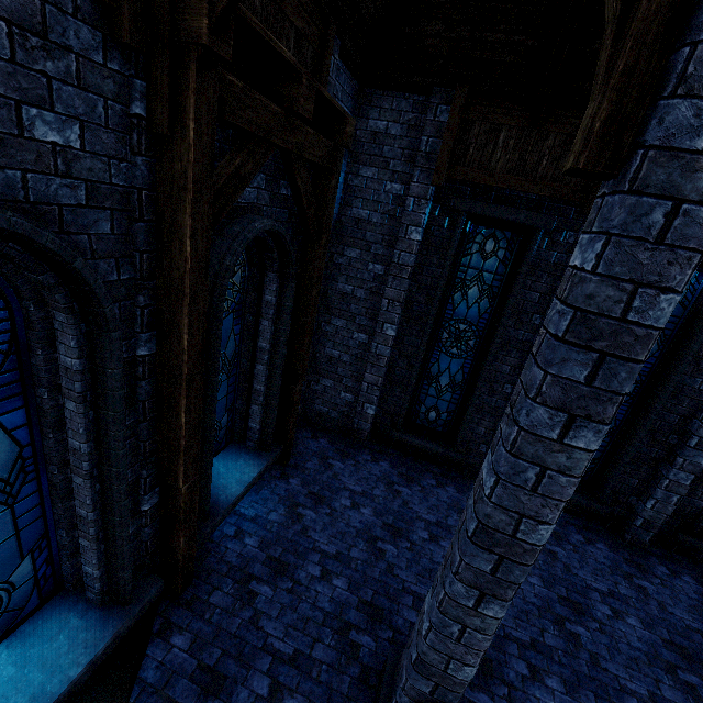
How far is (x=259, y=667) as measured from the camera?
4.09 meters

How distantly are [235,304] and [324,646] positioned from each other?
4.71m

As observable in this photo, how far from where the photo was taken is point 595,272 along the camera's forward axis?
1909mm

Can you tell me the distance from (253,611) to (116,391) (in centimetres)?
361

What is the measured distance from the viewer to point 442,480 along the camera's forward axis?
779 centimetres

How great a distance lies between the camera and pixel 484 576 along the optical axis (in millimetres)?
2672

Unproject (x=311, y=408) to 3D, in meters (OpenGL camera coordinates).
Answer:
(-0.98, -1.38, -8.59)

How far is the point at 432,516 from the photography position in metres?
6.75

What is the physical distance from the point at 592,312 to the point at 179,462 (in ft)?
12.9

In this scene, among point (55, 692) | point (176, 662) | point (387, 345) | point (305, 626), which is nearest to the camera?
point (55, 692)

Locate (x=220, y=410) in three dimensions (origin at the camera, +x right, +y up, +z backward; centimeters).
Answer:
(-215, -96, -577)

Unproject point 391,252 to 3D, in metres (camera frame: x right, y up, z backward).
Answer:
(0.79, 1.95, -6.91)

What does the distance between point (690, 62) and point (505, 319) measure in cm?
539

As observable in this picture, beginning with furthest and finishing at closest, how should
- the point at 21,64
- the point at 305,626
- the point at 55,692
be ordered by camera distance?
the point at 305,626 > the point at 55,692 > the point at 21,64

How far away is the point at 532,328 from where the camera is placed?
673 cm

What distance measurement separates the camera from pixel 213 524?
5.01 metres

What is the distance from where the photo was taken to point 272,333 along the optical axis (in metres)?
5.70

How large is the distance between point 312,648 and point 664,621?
227 inches

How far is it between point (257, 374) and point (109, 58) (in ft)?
14.0

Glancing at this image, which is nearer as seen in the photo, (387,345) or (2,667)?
(2,667)

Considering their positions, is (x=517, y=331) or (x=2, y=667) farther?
(x=517, y=331)

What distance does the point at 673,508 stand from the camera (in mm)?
6660

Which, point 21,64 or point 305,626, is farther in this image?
point 305,626
